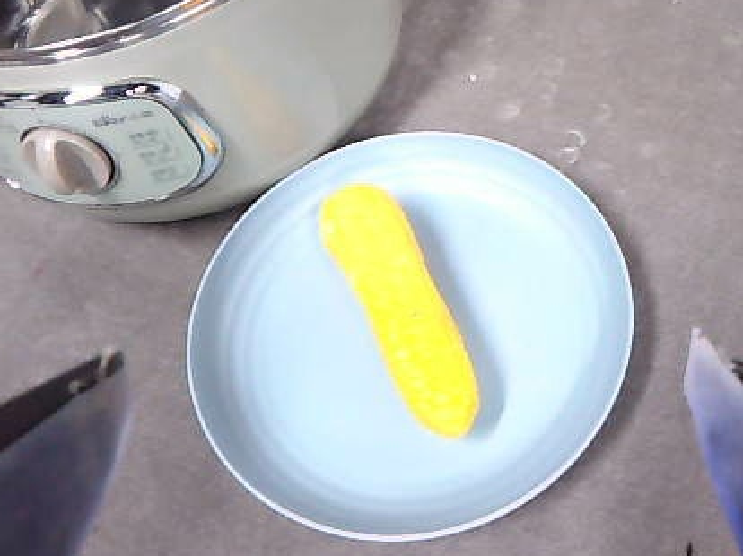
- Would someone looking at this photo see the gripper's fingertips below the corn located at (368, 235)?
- yes
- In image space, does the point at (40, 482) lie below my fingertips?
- yes
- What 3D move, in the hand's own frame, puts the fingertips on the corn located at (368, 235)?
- 21 millimetres to the left, then 69 millimetres down, then 224 millimetres forward
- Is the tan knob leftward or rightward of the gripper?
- left
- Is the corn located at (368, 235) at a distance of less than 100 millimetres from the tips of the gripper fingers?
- no
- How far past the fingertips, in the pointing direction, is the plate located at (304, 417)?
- 187 millimetres
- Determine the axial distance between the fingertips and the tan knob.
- 231 millimetres
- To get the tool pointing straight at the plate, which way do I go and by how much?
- 49 millimetres to the left, then 141 millimetres down
